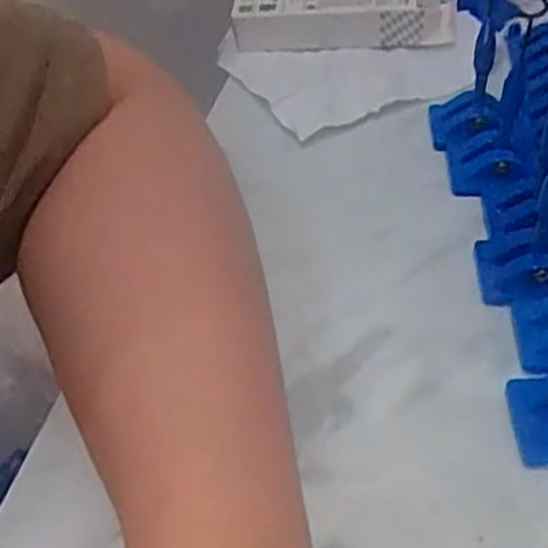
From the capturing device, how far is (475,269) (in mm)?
330

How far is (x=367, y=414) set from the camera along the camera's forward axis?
28.5cm

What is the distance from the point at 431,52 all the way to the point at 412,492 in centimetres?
27.7

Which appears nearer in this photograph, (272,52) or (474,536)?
(474,536)

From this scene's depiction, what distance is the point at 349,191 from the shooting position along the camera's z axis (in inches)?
14.93

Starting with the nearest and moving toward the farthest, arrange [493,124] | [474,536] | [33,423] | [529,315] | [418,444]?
[474,536] → [418,444] → [529,315] → [493,124] → [33,423]

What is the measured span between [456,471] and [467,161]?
166 mm

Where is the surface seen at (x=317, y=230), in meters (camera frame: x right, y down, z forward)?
(0.020, -0.020, 0.360)

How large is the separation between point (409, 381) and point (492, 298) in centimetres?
5.4

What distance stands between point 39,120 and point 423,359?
6.45 inches

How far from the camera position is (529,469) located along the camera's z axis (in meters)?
0.262

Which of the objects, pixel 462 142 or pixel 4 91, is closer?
pixel 4 91

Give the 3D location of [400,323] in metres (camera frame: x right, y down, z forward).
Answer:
(0.050, 0.020, 0.315)

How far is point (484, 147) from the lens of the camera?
371 mm

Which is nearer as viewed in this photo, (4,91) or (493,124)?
(4,91)

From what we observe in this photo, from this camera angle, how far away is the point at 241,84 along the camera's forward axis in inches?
17.47

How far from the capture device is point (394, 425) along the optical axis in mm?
281

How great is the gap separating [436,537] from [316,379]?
7.5cm

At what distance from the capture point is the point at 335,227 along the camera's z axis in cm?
36.1

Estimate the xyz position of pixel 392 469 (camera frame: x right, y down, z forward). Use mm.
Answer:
(40, 66, 267)

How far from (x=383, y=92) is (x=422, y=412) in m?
0.198

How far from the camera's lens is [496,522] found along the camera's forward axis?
24.9cm

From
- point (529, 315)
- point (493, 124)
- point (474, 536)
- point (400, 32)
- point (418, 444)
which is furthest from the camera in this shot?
point (400, 32)
